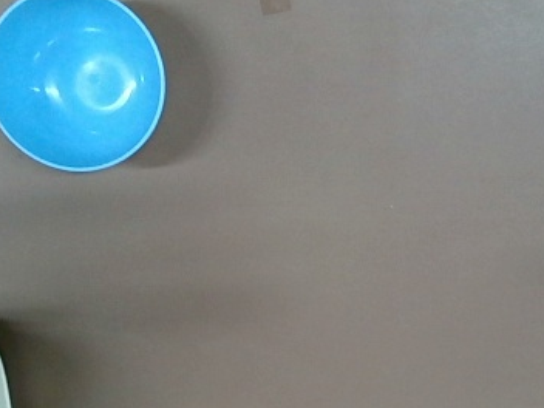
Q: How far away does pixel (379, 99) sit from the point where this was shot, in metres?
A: Approximately 0.498 m.
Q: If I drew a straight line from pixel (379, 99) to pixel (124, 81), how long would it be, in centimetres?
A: Approximately 20.8 cm.
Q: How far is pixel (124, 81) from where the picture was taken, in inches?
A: Approximately 19.3 in.
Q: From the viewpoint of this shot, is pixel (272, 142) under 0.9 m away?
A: Yes.
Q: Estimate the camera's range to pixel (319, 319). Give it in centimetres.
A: Approximately 53.6 cm.
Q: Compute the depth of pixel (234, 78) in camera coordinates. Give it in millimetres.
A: Approximately 501 mm.
